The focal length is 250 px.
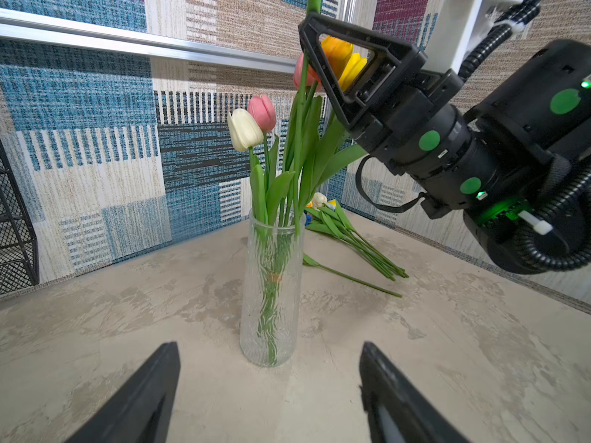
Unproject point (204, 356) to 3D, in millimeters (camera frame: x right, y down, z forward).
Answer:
(-130, 177, 343)

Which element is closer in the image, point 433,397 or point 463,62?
point 463,62

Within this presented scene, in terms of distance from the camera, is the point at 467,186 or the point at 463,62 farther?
the point at 467,186

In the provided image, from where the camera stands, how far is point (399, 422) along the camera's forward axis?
0.079 metres

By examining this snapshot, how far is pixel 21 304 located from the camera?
0.363 meters

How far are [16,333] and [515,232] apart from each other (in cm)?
61.1

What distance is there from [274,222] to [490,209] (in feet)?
0.641

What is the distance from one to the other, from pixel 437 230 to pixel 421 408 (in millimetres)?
754

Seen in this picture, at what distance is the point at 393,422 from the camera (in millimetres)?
83

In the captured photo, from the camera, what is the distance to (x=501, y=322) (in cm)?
48.6

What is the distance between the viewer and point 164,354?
7.9 cm

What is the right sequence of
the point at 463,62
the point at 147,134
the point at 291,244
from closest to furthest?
the point at 463,62
the point at 291,244
the point at 147,134

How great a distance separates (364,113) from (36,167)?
51.3 cm

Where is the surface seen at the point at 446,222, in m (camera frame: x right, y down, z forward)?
(0.397, 0.001, 0.716)

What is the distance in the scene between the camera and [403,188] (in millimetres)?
771

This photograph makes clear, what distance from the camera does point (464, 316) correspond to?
485 mm

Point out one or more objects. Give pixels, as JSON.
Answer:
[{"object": "clear glass vase", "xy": [271, 291]}]

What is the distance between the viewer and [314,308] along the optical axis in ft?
1.478
